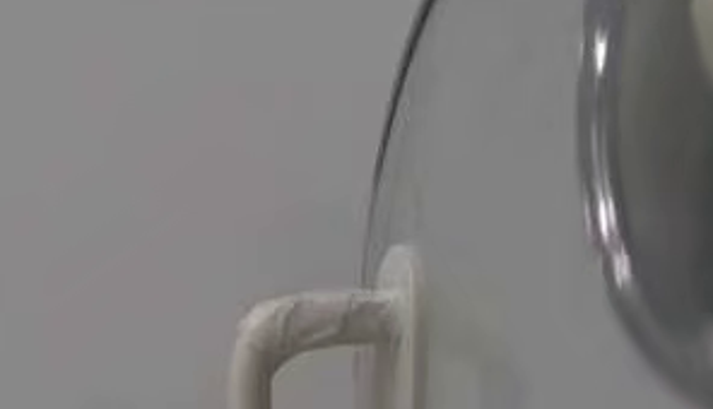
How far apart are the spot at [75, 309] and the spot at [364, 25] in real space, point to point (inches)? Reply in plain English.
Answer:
It's about 11.0 in.
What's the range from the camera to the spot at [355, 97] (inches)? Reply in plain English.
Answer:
I'd say 22.4 in.
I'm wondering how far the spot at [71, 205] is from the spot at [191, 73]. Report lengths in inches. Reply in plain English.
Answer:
I'd say 4.9 in.
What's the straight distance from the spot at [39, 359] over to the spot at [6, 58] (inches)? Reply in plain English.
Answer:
Looks like 8.3 in.
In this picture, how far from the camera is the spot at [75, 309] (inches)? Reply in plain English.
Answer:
Maybe 20.5 in.
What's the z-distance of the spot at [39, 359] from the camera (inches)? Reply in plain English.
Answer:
Estimated at 20.1 in.
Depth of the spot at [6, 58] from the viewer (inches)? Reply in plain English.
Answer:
About 20.9 in from the camera.
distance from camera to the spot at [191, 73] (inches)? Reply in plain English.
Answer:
About 21.7 in from the camera.
